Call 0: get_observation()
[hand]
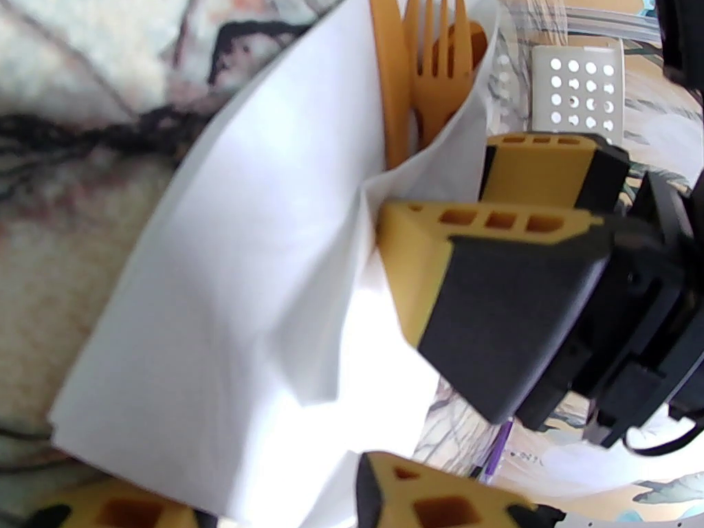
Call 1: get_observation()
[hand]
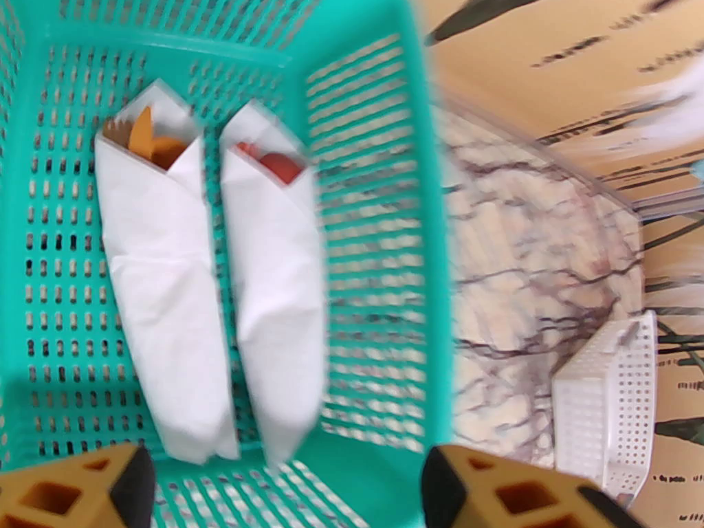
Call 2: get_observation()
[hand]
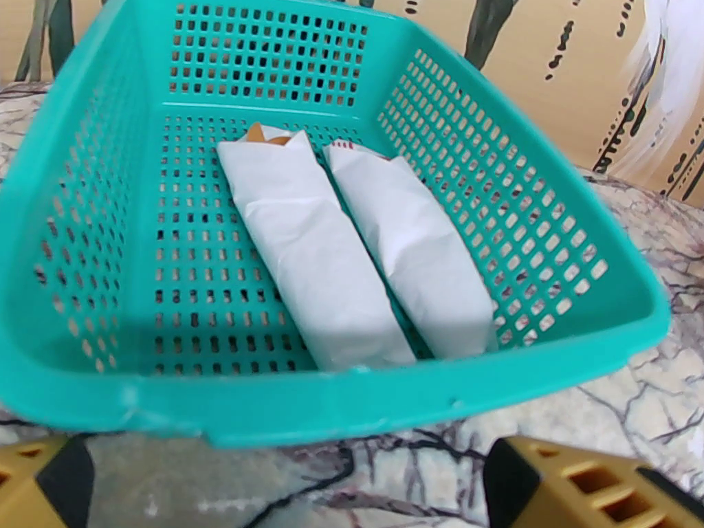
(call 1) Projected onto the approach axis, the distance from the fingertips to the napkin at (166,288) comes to 14.5cm.
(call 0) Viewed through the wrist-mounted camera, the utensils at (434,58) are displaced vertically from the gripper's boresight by 7.4cm up.
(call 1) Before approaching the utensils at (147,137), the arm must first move 6.8cm left and 2.3cm up.
